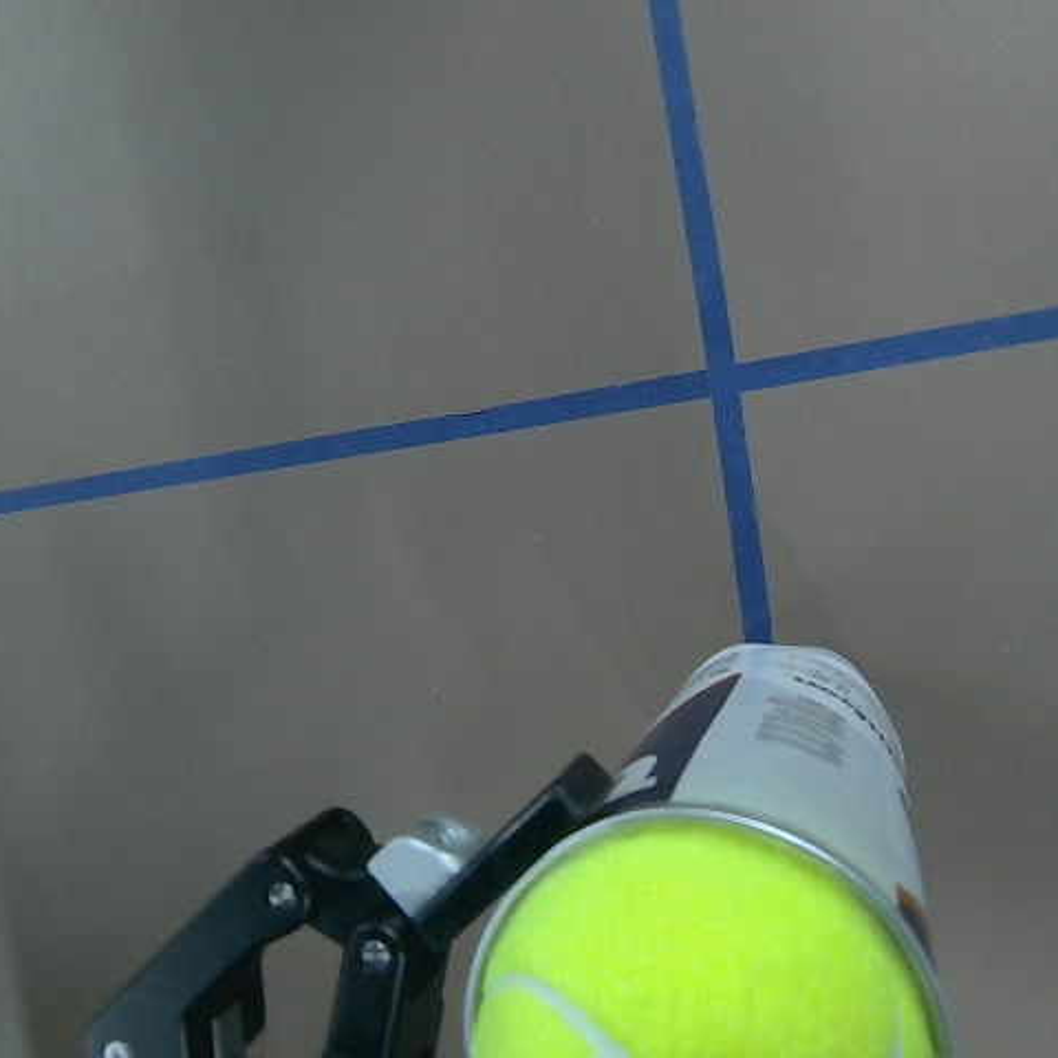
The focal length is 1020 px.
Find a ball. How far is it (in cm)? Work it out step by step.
Location: (768, 942)
Opposite edges: (490, 937), (891, 937)
Size in pixels = 891 - 490 = 401 px
Real size ≈ 6.1 cm
Distance from the camera = focal length × real size / size in pixels = 1020 × 6.1 / 401 = 15.5 cm
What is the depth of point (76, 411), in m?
0.44
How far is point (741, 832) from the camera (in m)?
0.16
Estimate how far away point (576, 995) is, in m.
0.15
